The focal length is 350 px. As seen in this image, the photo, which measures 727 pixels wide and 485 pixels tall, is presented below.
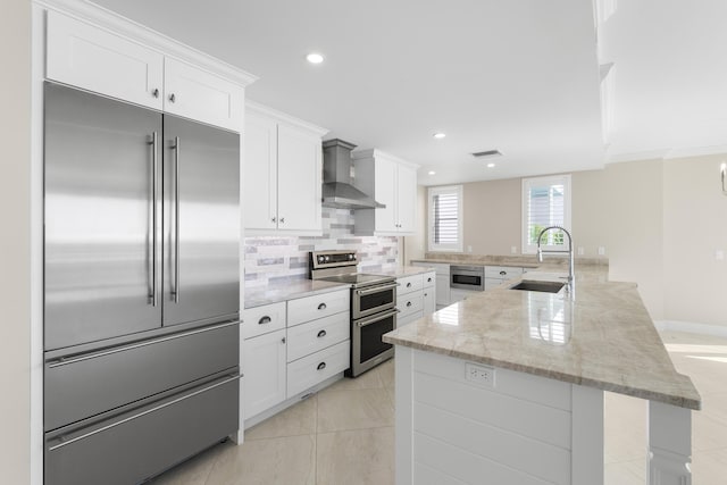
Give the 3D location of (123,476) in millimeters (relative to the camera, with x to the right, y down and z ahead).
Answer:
(-1160, 1130, 1671)

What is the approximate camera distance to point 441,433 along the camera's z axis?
4.40ft

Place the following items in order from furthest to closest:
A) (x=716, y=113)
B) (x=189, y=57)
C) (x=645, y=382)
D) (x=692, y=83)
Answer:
(x=716, y=113)
(x=692, y=83)
(x=189, y=57)
(x=645, y=382)

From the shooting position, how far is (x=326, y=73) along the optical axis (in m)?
2.13

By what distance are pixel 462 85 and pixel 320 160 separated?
1.51m

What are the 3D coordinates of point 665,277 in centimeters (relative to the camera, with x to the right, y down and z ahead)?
(415, 48, 476)

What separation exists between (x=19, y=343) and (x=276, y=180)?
1849 millimetres

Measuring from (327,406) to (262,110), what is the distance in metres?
2.37

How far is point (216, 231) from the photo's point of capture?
80.2 inches

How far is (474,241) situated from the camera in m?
5.93

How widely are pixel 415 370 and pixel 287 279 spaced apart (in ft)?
7.33

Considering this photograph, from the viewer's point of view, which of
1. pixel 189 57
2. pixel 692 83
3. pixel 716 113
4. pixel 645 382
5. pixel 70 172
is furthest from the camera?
pixel 716 113

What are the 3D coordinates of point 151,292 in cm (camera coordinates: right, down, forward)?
(-107, 25, 175)

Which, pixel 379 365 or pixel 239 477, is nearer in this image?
pixel 239 477

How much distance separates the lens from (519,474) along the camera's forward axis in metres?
1.17

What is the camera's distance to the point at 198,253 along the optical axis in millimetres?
1950

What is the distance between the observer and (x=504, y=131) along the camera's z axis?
10.7 ft

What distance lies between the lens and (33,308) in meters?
1.40

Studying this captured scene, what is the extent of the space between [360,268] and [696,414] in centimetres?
336

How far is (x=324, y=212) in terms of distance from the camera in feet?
12.7

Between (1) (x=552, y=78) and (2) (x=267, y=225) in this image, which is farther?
(2) (x=267, y=225)

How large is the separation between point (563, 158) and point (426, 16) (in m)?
3.51

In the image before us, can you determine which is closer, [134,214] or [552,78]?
[134,214]
